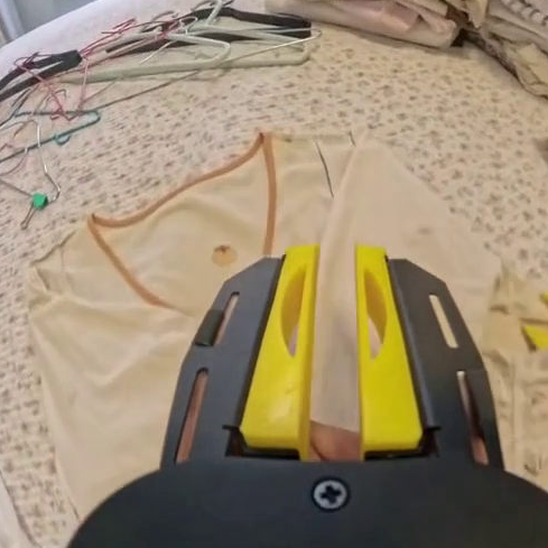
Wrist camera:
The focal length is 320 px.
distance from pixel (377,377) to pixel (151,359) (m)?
Best guess: 0.237 metres.
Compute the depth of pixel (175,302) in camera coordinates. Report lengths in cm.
Looks like 28.6 centimetres.
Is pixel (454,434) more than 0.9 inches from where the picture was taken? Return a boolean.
True
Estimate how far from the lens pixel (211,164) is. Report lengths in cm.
Roughly 35.5 centimetres from the viewpoint.
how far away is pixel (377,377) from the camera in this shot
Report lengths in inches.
2.9 inches, roughly.
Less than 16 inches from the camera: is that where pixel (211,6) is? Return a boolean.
False
